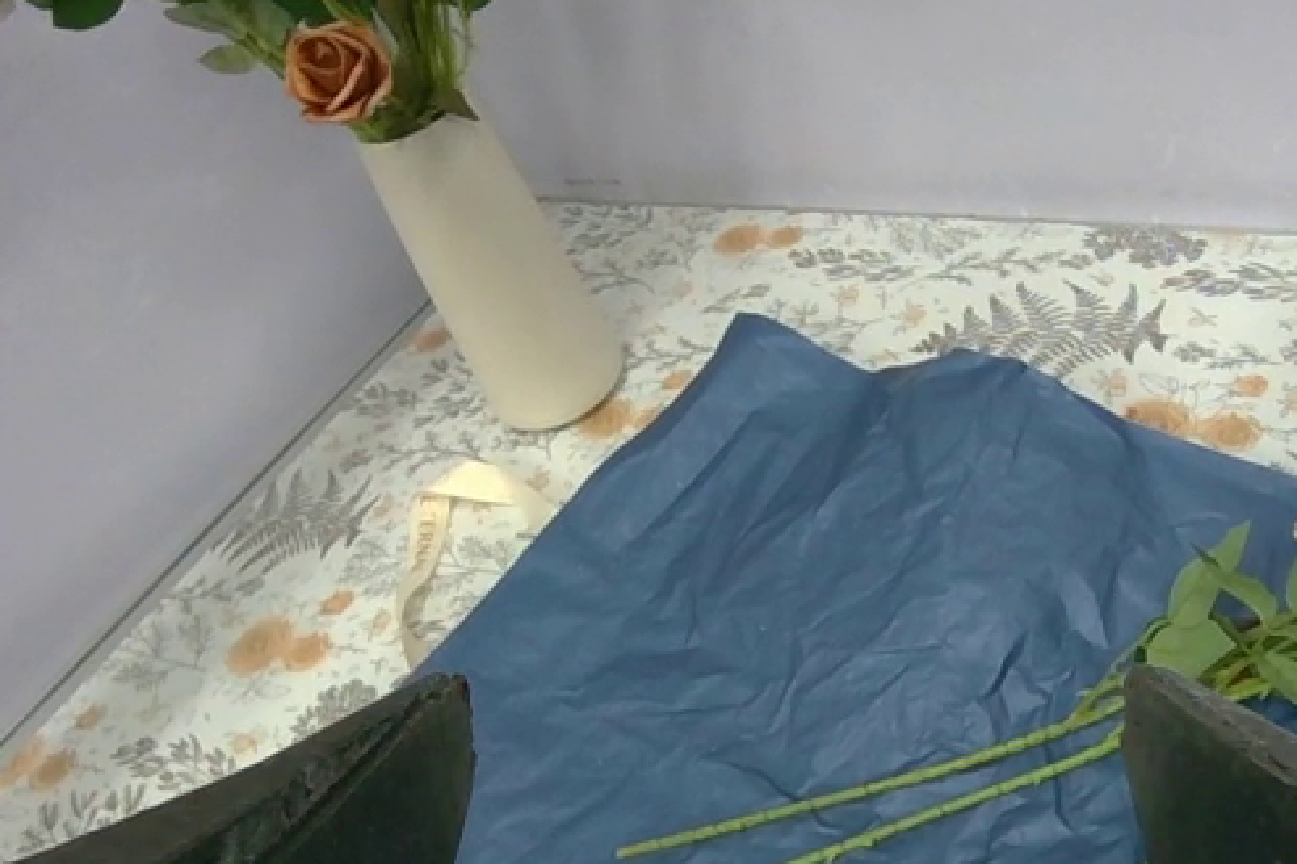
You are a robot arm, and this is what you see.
- Please estimate the real-world length of the off-white vase @ (x=539, y=345), taking its longest visible dimension. Say it as you would aloud.
- two hundred ten millimetres
- Would the off-white vase @ (x=539, y=345) go between two walls 40 millimetres apart? Return a boolean.
- false
- What is the distance between the cream ribbon @ (x=476, y=484) and the off-white vase @ (x=539, y=345), measured point to point? Say it as you would aloud.
- one hundred two millimetres
